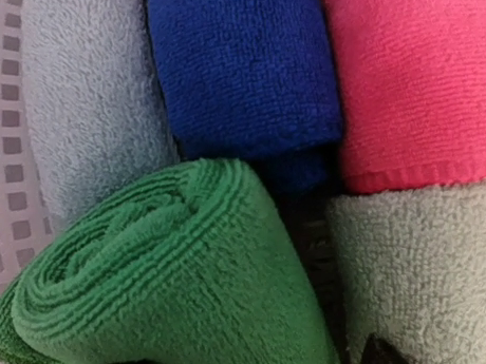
<question>Suppose the image is mirrored top-to-bottom; is the pink roll at 444,84 then positioned lower in it than the pale grey roll at 430,254?</question>
<answer>yes</answer>
<question>From the camera's view, which way would the pale grey roll at 430,254 have to be slid to move it toward the gripper, left or right?</question>
<answer>left</answer>
<question>Which image direction, right or left, takes a centred tool toward the pale grey roll at 430,254?</question>
<answer>right</answer>
